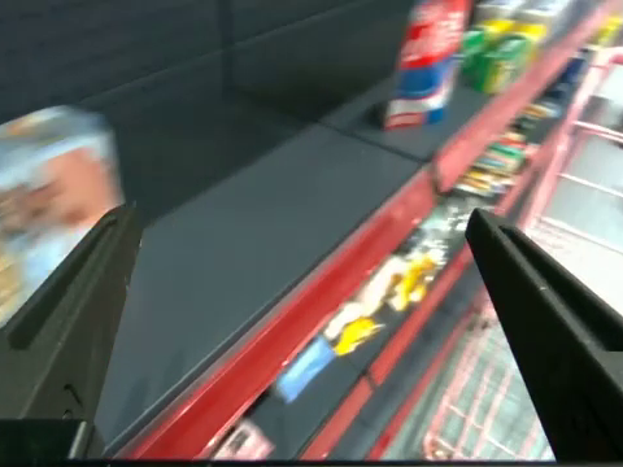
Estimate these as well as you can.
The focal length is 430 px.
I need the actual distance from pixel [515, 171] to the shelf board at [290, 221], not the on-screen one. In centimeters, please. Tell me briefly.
I'd say 102.6 centimeters.
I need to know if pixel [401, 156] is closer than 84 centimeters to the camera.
yep
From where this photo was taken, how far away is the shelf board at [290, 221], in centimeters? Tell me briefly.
39.1 centimeters, roughly.
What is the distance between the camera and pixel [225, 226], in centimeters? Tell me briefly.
Estimated at 38.5 centimeters.
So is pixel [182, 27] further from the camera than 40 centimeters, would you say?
yep
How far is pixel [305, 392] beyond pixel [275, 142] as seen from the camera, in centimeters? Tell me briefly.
By about 22.6 centimeters.
